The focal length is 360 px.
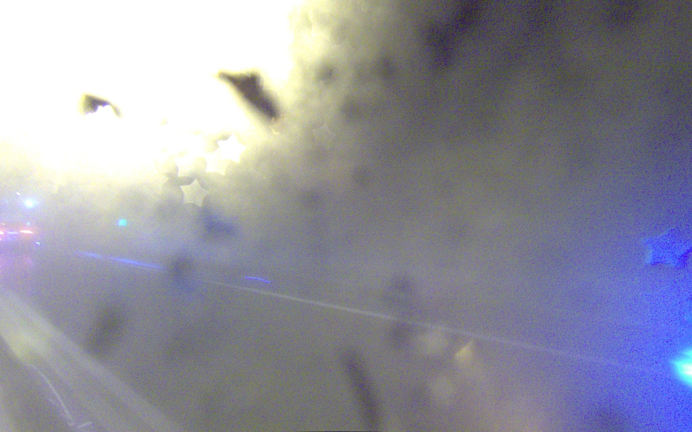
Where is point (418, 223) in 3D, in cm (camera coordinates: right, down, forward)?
(151, 17, 699)

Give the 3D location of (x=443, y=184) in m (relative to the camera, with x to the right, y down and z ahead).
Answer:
(1.90, -0.55, 6.68)

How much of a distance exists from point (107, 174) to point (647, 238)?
69.0 ft

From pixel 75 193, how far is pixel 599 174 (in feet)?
89.5

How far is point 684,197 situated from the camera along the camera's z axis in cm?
456

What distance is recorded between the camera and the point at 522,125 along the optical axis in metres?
5.73

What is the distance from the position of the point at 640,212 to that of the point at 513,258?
1725 mm

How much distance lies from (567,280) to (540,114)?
2.48m

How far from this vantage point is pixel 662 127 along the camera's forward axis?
468cm

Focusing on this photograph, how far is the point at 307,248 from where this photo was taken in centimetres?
897

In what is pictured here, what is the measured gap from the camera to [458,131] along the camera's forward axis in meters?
6.41

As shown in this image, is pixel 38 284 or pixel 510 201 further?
pixel 38 284

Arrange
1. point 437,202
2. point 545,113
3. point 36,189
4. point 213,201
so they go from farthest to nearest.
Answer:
point 36,189
point 213,201
point 437,202
point 545,113

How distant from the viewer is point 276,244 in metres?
9.67

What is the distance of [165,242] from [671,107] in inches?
588

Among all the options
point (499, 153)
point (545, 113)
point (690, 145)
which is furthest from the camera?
point (499, 153)

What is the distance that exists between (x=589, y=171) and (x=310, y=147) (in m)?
5.81

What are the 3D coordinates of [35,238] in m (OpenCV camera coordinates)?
(-16.50, 1.23, 19.41)

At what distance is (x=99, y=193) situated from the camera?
1992 centimetres

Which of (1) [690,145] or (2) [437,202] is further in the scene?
(2) [437,202]

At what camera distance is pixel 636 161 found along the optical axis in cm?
485

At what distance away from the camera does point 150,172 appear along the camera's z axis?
1499 cm

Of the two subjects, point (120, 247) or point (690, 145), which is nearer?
point (690, 145)
